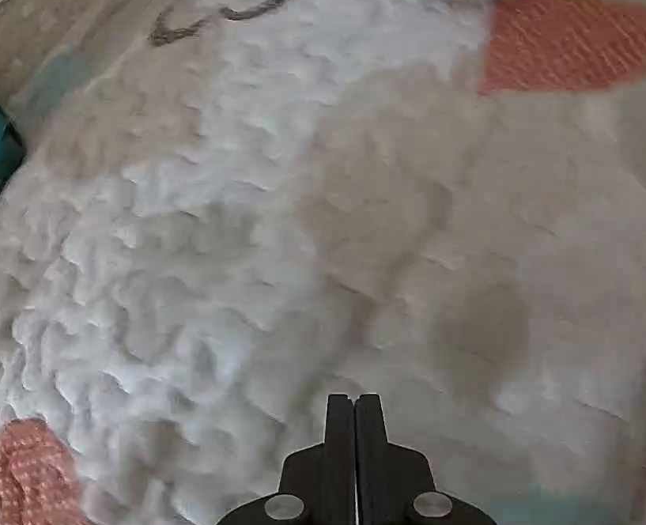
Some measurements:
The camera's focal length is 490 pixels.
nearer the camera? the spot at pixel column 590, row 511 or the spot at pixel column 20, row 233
spot at pixel column 590, row 511

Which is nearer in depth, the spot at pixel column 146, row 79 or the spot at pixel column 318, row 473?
spot at pixel column 318, row 473

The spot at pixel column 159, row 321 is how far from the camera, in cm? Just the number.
16.7

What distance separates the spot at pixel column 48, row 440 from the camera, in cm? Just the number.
15.9

